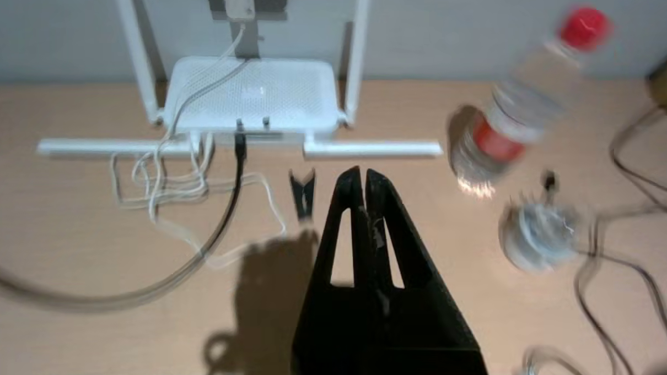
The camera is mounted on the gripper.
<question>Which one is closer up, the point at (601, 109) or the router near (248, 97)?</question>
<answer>the router near (248, 97)</answer>
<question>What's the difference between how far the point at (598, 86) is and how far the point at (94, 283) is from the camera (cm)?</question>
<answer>22.3 centimetres</answer>
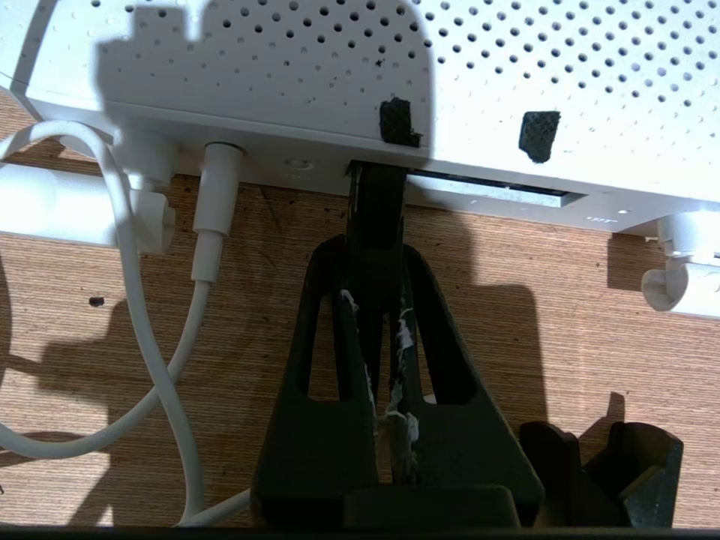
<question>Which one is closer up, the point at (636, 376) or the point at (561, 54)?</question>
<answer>the point at (561, 54)</answer>
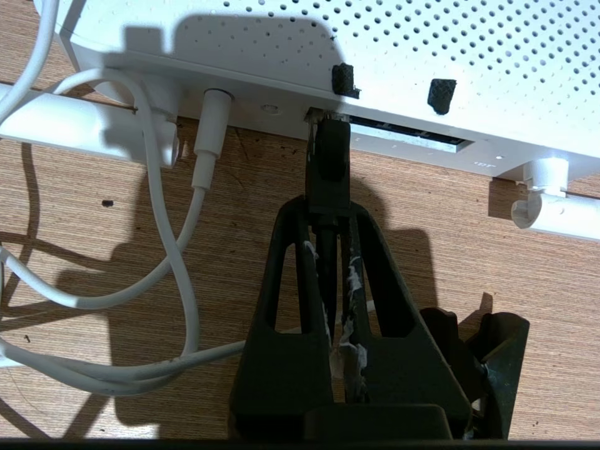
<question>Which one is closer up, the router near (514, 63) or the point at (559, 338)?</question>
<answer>the router near (514, 63)</answer>
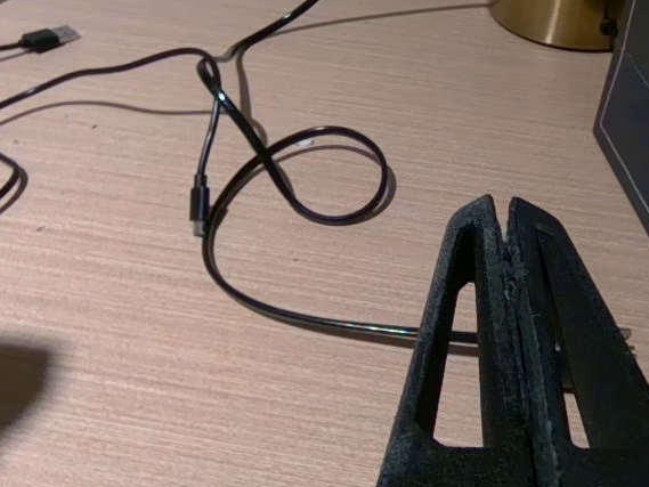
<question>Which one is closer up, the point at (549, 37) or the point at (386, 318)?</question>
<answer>the point at (386, 318)</answer>
